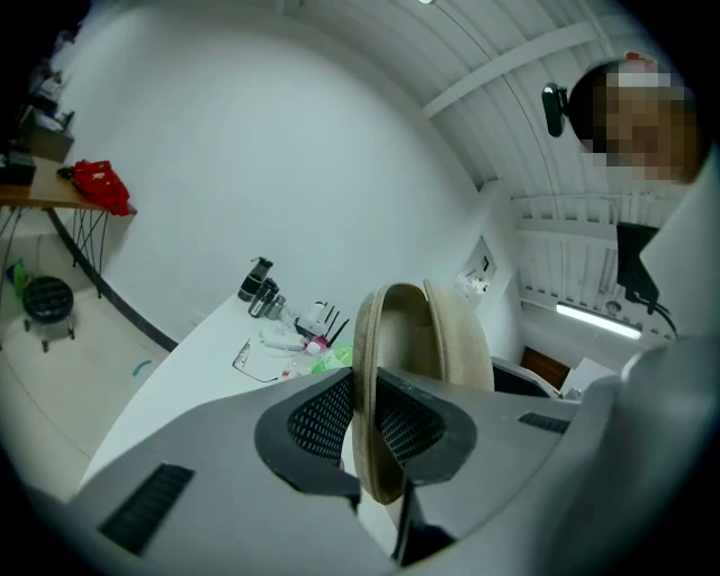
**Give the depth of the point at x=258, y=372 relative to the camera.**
0.47m

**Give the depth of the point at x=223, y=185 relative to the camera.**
0.74m

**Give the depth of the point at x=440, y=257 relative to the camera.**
1.36m

